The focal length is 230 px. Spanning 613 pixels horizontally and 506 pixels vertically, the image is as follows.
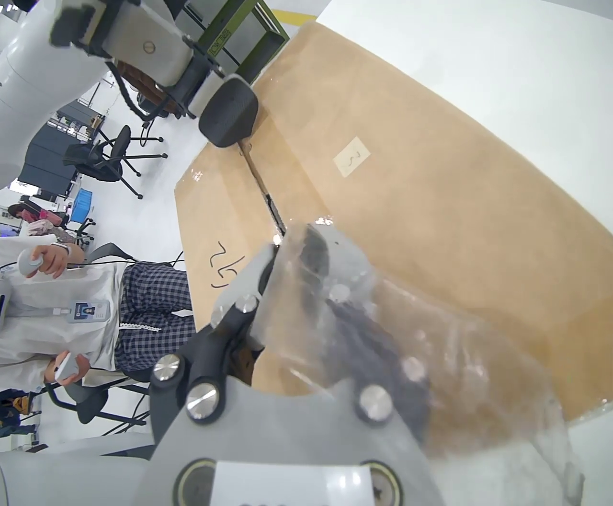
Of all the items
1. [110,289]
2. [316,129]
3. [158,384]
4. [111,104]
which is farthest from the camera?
[111,104]

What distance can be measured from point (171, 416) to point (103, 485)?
382mm

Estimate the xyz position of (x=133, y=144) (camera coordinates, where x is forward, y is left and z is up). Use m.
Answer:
(2.645, 1.914, 1.212)

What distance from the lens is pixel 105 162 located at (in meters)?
2.082

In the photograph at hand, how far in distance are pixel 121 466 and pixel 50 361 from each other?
2.063 feet

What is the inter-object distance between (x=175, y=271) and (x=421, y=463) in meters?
0.875

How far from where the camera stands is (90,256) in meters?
0.871

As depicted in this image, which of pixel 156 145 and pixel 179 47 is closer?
pixel 179 47

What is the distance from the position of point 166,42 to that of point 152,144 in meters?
2.975

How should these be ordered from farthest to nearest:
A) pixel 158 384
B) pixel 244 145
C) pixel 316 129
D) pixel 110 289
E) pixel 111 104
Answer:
pixel 111 104 → pixel 110 289 → pixel 244 145 → pixel 316 129 → pixel 158 384

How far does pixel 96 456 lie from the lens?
11.18 inches

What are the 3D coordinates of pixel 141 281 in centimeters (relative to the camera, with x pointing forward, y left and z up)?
(76.1, 51.6, -11.8)

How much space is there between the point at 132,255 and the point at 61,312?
5.894ft

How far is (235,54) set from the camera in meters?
1.426

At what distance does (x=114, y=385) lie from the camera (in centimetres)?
85.6

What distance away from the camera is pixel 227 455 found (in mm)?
49

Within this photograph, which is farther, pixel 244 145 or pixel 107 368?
pixel 107 368

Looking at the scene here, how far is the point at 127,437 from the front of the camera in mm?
359

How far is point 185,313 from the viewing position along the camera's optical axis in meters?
0.836

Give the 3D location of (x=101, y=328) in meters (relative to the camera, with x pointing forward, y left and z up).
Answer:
(0.695, 0.606, -0.255)

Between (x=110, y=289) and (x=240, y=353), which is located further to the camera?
(x=110, y=289)

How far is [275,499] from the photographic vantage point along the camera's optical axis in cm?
4.3

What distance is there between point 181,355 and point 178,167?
2.389m
